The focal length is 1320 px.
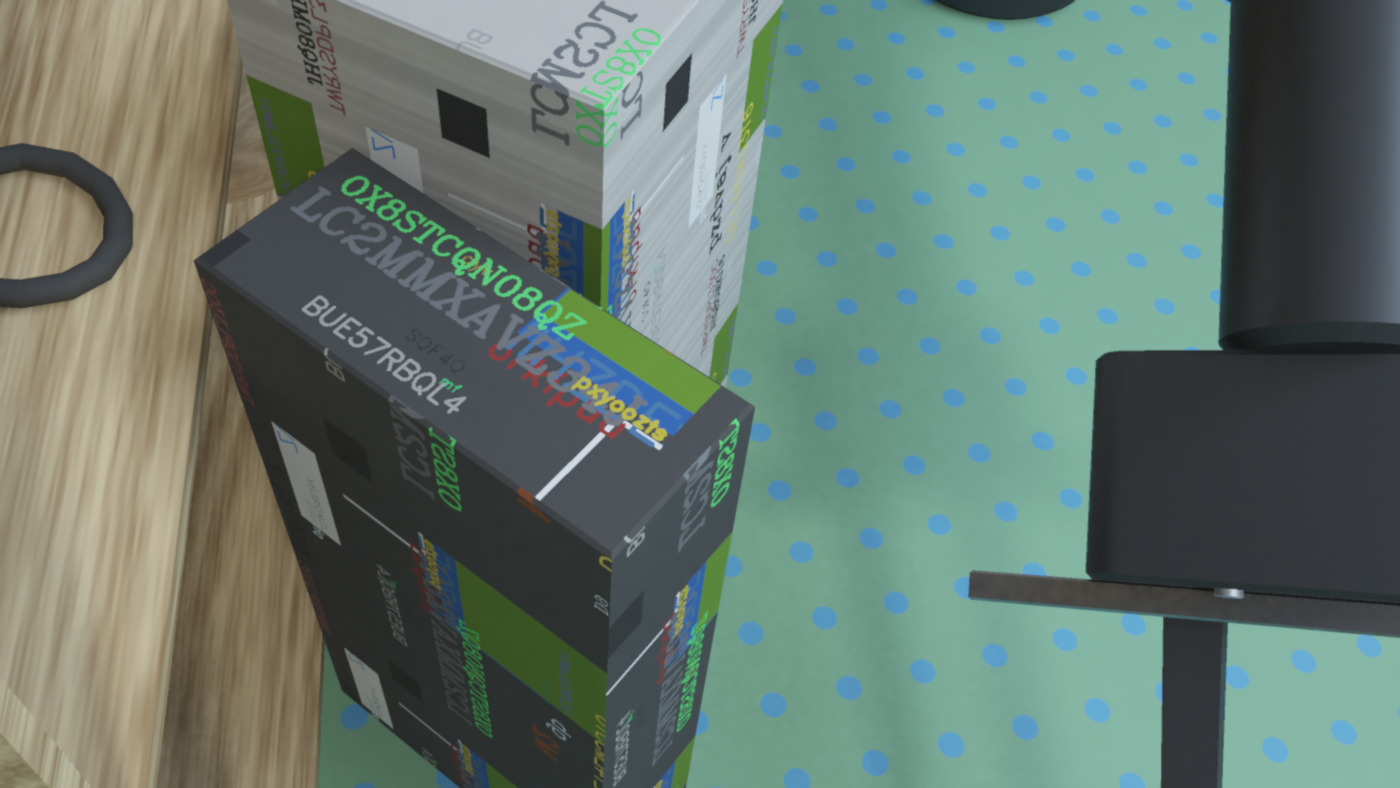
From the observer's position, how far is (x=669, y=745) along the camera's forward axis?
1.023ft

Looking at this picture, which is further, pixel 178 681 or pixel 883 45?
pixel 883 45

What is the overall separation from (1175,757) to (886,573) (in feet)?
0.544

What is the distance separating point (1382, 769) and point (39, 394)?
36.5 centimetres

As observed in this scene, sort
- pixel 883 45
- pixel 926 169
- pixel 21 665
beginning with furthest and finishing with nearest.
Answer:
pixel 883 45 → pixel 926 169 → pixel 21 665

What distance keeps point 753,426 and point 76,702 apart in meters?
0.260

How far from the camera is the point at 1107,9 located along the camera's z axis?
590 millimetres

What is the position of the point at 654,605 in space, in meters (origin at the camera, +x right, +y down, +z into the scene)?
(-0.008, 0.037, 0.234)

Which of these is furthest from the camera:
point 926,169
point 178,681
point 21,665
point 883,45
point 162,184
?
point 883,45

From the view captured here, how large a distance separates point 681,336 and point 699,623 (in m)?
0.073

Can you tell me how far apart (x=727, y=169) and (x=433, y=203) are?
2.87 inches

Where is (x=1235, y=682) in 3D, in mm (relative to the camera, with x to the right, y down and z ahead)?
(161, 86, 397)

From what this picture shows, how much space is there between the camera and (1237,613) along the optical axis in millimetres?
244

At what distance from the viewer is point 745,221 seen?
0.320 m

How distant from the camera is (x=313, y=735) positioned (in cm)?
36.1

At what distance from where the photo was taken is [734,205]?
305 millimetres

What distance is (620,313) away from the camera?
26.1 cm

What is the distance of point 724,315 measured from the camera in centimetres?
34.1

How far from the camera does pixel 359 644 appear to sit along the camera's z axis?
32.8 centimetres

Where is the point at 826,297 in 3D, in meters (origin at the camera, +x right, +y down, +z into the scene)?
(0.046, -0.035, 0.476)

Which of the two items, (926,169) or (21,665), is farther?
(926,169)

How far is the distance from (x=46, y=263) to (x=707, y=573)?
0.476 feet

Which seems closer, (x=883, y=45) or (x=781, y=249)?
(x=781, y=249)
